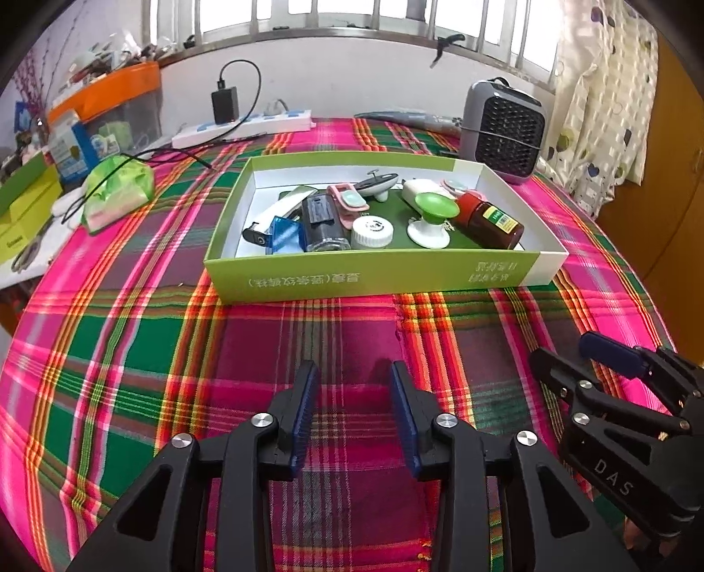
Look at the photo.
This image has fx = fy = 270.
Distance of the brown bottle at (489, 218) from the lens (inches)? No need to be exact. 7 in
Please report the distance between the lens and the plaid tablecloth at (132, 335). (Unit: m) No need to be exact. 0.13 m
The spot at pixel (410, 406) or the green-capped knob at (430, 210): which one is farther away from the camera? the green-capped knob at (430, 210)
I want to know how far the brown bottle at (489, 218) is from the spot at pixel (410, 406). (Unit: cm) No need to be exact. 16 cm
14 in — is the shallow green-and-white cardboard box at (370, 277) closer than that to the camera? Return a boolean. true
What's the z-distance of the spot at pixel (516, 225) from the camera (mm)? 169 mm
